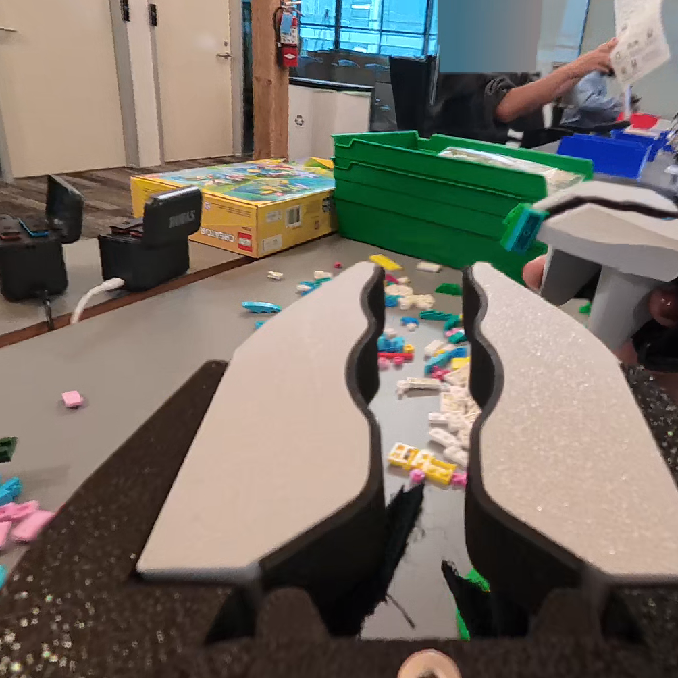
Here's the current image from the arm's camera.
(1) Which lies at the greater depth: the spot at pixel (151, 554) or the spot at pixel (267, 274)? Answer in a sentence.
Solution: Looking at the spot at pixel (151, 554) and the spot at pixel (267, 274), the one further back is the spot at pixel (267, 274).
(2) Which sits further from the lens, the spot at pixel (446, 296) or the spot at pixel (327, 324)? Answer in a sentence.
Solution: Of the spot at pixel (327, 324) and the spot at pixel (446, 296), the camera is farther from the spot at pixel (446, 296).
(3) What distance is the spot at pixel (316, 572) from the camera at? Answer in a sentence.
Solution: The spot at pixel (316, 572) has a depth from the camera of 7.1 cm.
